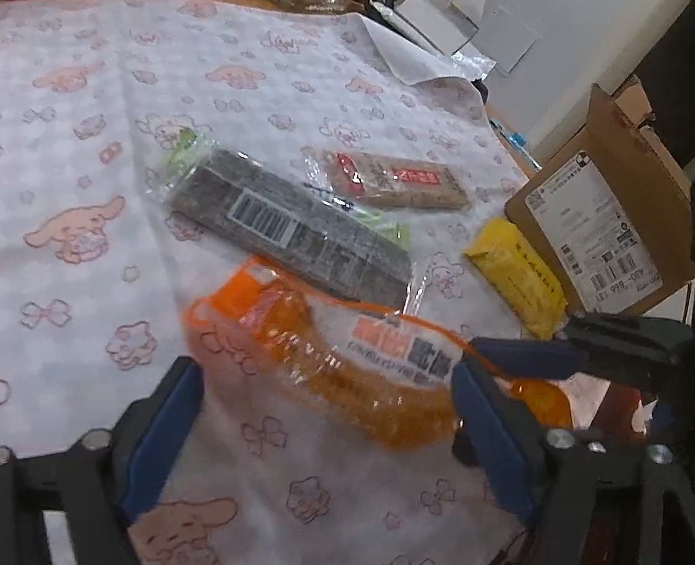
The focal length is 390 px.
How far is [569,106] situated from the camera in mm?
1337

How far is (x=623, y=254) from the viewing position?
24.9 centimetres

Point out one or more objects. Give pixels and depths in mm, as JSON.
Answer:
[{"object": "cardboard box", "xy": [604, 209], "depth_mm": 255}, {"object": "cartoon-print tablecloth", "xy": [15, 147], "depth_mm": 134}, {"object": "brown bar pack", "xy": [398, 187], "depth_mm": 251}, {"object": "dark seaweed pack", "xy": [291, 229], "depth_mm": 178}, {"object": "orange snack pack", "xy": [360, 365], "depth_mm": 155}, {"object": "yellow pack", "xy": [517, 273], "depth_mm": 257}]

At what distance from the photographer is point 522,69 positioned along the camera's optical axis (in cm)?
145.2

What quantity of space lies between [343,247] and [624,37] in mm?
1728

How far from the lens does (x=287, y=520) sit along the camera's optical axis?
4.75 inches

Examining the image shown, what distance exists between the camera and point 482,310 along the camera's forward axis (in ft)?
0.793

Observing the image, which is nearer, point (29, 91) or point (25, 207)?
point (25, 207)

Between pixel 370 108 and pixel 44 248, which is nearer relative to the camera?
pixel 44 248

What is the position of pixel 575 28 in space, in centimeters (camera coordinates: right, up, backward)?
(102.3, 107.8, -118.3)

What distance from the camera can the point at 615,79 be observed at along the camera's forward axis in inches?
49.38

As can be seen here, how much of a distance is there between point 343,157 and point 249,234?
0.329ft

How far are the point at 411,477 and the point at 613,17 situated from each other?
5.996 ft

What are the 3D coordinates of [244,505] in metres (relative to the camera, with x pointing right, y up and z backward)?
(-0.035, -0.080, -0.116)

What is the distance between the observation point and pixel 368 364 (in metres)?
0.155

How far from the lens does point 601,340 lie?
15.5 cm

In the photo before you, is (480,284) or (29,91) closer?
(29,91)

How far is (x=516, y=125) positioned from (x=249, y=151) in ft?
5.676
